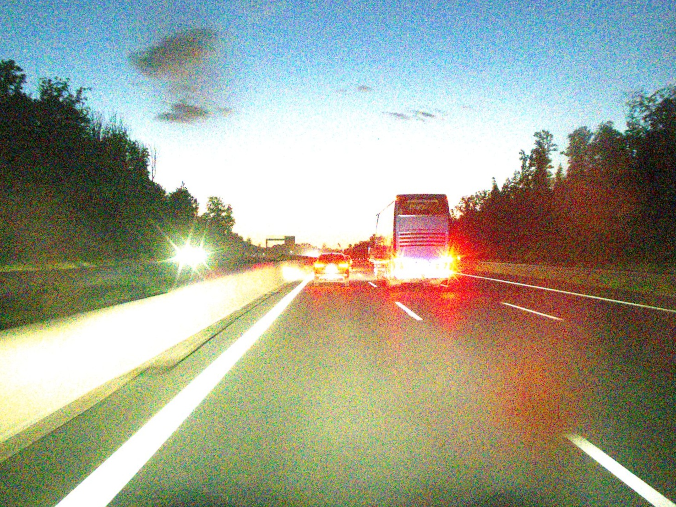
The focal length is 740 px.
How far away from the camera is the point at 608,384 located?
29.5 ft

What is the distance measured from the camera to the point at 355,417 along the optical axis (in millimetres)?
7081

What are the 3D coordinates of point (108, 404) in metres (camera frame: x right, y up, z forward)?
(-2.34, -1.47, 7.59)

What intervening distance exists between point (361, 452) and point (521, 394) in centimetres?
305

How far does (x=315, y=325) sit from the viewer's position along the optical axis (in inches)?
640

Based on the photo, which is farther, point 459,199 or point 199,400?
point 459,199

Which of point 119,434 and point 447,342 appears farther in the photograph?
point 447,342

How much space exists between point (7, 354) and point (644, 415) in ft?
19.7

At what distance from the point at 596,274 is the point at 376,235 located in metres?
12.7

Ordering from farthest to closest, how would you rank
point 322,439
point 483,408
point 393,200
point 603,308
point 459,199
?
1. point 393,200
2. point 459,199
3. point 603,308
4. point 483,408
5. point 322,439

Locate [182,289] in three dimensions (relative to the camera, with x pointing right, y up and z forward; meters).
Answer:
(-3.02, -0.66, 14.46)

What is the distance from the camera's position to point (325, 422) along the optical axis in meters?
6.84

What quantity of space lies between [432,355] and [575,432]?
16.7 ft

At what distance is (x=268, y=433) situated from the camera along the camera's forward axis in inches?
250

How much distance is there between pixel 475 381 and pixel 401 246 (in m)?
22.0

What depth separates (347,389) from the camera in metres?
8.47

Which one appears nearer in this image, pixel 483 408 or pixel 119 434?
pixel 119 434

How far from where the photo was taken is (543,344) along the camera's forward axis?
1287 cm

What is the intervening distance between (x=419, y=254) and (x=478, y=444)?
2511 cm

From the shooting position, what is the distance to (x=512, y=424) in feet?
22.4

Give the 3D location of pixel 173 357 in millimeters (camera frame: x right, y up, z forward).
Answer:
(-2529, -1522, 11433)

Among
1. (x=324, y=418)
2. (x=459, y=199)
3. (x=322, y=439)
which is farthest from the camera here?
(x=459, y=199)

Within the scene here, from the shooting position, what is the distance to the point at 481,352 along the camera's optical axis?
11.8 meters
